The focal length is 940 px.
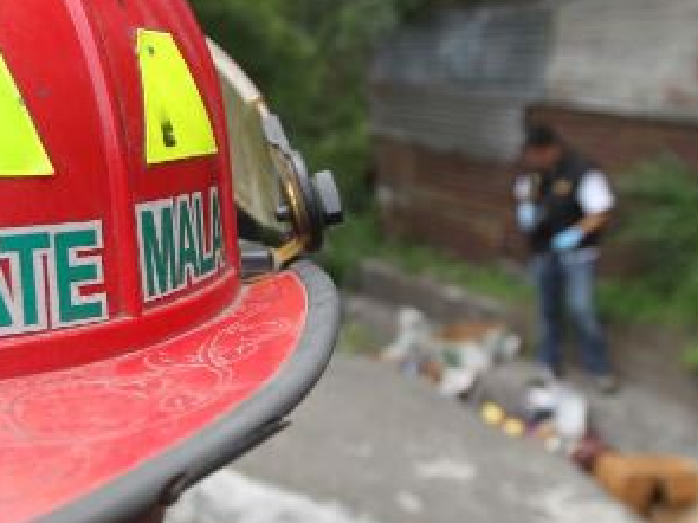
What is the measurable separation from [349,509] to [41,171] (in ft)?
9.80

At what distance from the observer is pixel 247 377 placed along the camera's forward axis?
91 centimetres

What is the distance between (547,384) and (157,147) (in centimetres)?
555

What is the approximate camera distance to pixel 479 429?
4.80 m

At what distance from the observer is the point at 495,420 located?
19.1 feet

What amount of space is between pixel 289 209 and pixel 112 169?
47 cm

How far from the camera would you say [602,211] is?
6.14m

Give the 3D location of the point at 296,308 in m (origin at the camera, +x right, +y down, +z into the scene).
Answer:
(-0.06, 0.06, 1.12)

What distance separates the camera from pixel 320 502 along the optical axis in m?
3.67

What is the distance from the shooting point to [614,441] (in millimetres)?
5791

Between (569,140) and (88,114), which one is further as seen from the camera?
(569,140)

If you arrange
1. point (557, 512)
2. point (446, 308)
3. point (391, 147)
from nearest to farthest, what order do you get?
point (557, 512) → point (446, 308) → point (391, 147)

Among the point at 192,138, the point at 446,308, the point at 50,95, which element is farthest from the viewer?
the point at 446,308

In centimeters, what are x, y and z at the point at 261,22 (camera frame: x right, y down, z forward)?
(-97, -260, 1027)

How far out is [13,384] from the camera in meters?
0.85

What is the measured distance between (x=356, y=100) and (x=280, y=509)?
9832 millimetres

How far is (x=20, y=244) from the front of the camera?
0.86 m

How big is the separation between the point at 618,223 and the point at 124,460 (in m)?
6.35

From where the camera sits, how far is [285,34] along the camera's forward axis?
36.1 feet

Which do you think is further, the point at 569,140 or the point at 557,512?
the point at 569,140

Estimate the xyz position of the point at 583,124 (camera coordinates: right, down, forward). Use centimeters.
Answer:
(170, -100, 719)

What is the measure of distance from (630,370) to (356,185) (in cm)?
603

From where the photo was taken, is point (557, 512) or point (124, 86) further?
point (557, 512)
